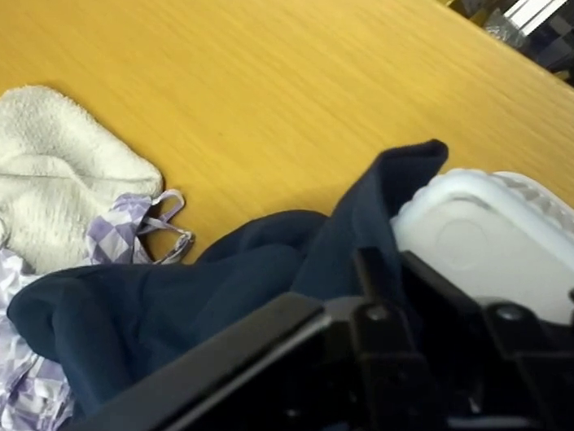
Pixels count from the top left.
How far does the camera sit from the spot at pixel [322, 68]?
35.1 centimeters.
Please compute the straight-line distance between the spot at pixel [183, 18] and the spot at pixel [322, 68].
10.7 centimeters.
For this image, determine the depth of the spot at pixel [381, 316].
11.9 centimeters.
